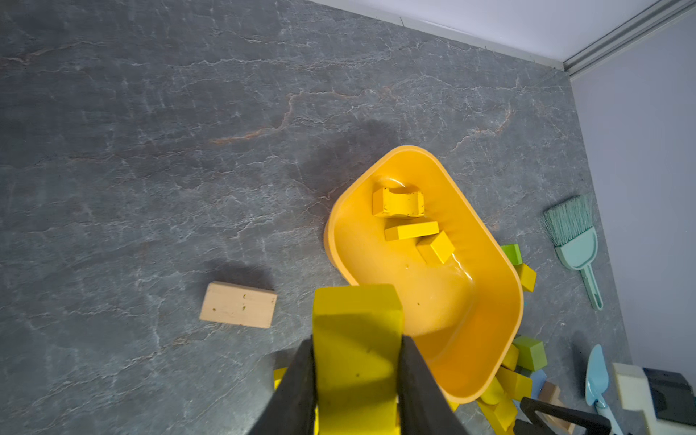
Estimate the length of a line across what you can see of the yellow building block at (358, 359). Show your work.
Actual span: about 2.9 cm
Endpoints: (314, 359), (398, 359)
Apparent span = 398 - 314 = 84 px
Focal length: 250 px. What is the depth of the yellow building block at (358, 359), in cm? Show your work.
Distance from the camera = focal length * actual span / apparent span = 250 * 2.9 / 84 = 8.6 cm
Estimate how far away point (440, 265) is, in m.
0.33
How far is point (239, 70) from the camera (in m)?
0.28
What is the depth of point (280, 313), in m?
0.26
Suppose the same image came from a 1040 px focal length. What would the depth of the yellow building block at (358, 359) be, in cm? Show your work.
Distance from the camera = focal length * actual span / apparent span = 1040 * 2.9 / 84 = 35.9 cm
